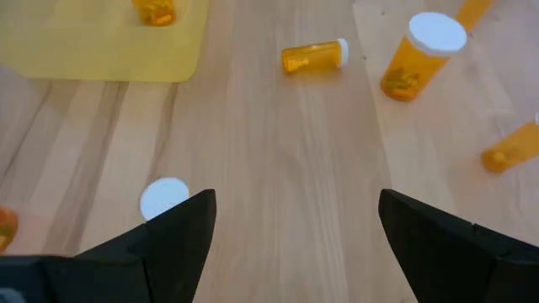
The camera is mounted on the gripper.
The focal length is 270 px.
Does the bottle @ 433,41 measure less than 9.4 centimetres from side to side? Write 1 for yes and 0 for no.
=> 1
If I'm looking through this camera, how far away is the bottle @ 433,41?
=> Approx. 21 centimetres.
